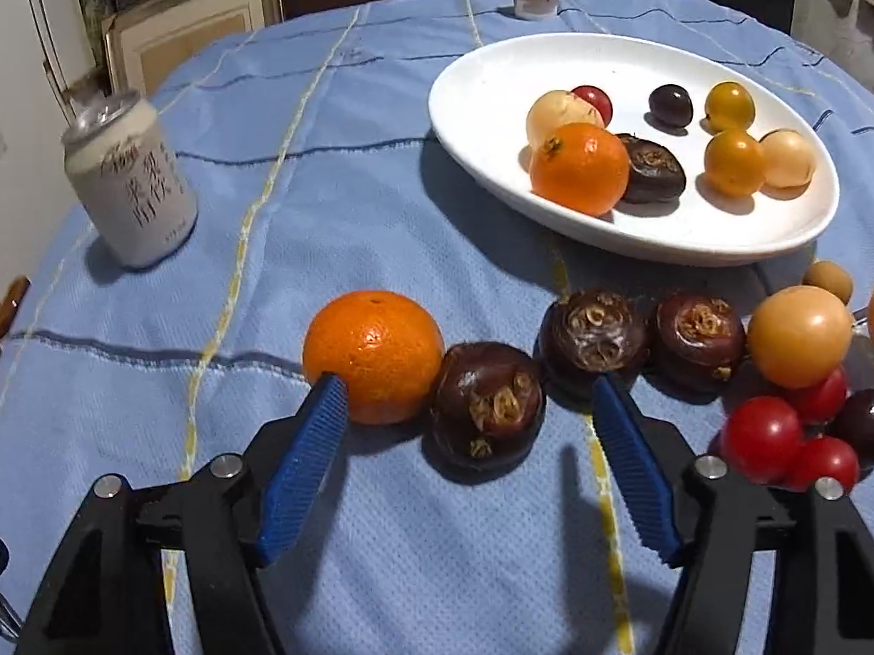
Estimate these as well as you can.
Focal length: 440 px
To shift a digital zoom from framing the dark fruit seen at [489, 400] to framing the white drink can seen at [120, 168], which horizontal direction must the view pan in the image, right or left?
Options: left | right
left
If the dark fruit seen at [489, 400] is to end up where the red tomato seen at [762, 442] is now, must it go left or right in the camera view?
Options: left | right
right
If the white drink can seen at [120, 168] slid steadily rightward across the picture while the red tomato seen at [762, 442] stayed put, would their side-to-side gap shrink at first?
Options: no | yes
yes
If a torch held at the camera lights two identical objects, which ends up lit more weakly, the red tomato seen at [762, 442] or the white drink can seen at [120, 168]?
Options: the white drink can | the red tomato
the white drink can
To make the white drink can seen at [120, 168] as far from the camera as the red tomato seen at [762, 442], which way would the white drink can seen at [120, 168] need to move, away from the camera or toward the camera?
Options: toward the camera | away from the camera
toward the camera
